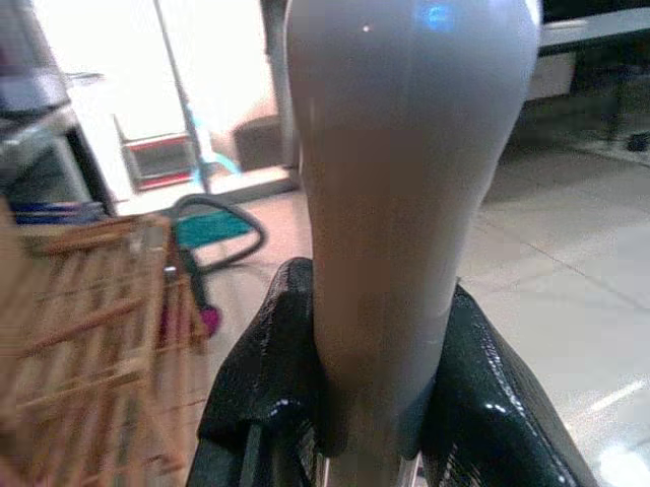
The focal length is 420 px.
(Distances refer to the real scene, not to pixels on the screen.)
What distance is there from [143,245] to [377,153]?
89.9cm

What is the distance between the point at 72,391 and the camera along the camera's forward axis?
529 millimetres

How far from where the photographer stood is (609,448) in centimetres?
78.5

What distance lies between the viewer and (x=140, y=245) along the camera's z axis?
34.45 inches

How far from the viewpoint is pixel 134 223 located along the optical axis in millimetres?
945

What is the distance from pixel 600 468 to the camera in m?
0.76

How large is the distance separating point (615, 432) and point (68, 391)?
0.95m

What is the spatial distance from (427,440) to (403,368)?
0.02 meters

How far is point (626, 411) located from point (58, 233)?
128.6 cm

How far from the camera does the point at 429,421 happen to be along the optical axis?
0.219ft

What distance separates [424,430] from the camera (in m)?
0.07

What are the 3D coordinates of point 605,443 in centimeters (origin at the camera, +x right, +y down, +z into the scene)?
(52.9, 38.1, 79.4)

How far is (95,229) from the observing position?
2.969 feet

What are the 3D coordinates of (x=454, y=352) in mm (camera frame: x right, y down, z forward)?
(20, 17, 65)

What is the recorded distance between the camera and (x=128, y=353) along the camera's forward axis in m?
0.56

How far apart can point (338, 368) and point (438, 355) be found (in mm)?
16

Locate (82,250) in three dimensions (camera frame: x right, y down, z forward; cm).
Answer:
(-51.1, 1.3, 86.7)
